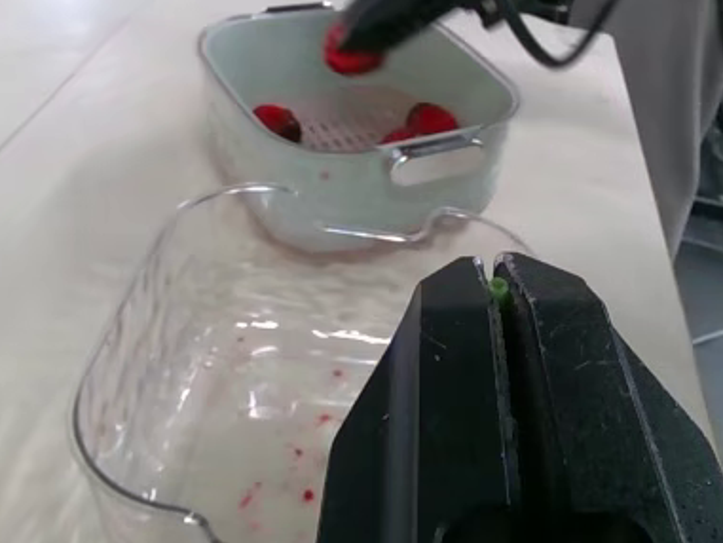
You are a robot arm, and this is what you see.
Pixel (581,302) is how far from the camera?
(A) 293 mm
(B) 148 mm
(C) 75 mm
(D) 580 mm
Answer: C
I want the depth gap: how far behind pixel (200,496) is pixel (57,261)?
(A) 179 mm
(B) 91 mm
Answer: B
Determine whether pixel (97,242) is positioned at a distance of less than 220 mm from the camera.
(A) Yes
(B) No
Answer: B
Camera-to-pixel (76,90) range?
(A) 187 mm
(B) 495 mm
(C) 305 mm
Answer: B
What is the depth value of pixel (386,181)?
(A) 212 mm
(B) 350 mm
Answer: B
What's the camera's distance to pixel (234,302)?
(A) 352 mm
(B) 505 mm
Answer: A
